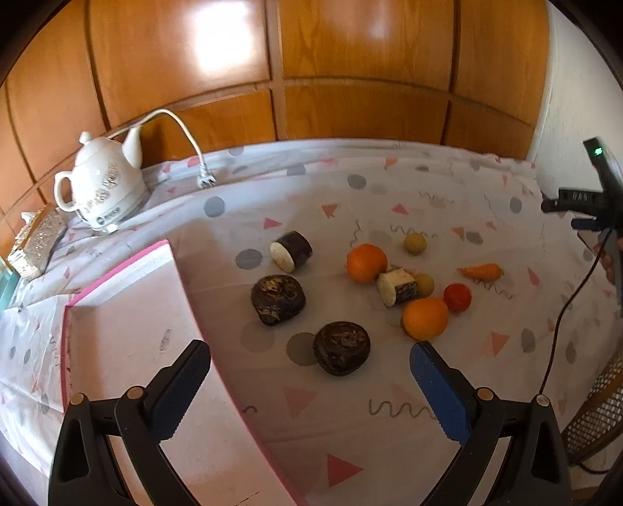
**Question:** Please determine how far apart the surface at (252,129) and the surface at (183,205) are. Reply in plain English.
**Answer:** distance from the surface at (252,129) to the surface at (183,205) is roughly 22.4 centimetres

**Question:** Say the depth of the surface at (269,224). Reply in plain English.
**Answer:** The camera sees the surface at (269,224) at a depth of 29.5 centimetres.

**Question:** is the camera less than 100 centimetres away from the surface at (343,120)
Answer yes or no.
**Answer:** Yes

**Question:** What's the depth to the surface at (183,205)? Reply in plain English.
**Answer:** The camera is separated from the surface at (183,205) by 29.9 centimetres.

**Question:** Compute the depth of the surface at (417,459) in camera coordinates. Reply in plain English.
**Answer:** The depth of the surface at (417,459) is 12.1 centimetres.

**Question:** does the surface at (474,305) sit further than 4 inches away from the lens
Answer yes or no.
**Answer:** Yes

